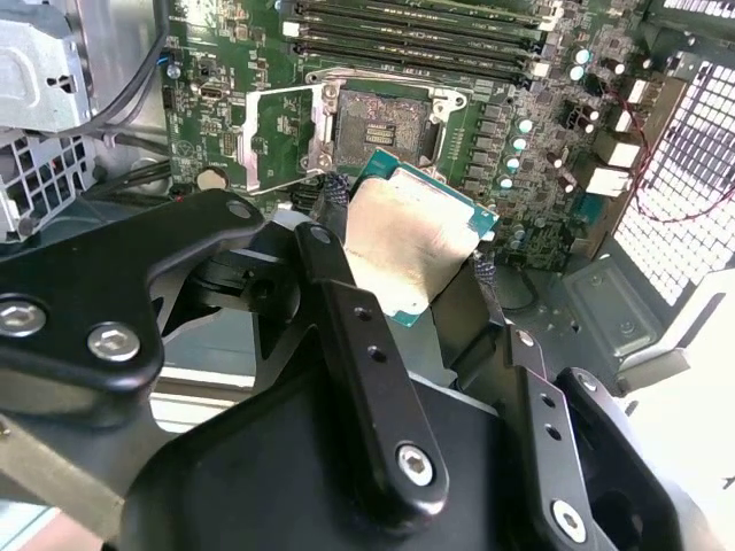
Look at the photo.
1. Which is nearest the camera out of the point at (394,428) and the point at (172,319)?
point at (394,428)
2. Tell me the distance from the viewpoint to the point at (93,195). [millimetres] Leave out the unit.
334
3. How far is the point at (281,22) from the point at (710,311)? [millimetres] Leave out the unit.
275
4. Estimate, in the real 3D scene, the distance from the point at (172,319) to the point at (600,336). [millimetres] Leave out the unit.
245
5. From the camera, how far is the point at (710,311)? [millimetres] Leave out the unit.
217
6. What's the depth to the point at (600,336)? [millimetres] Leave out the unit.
264
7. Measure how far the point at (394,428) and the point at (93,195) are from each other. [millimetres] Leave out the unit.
347
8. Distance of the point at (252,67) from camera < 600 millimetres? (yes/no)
yes
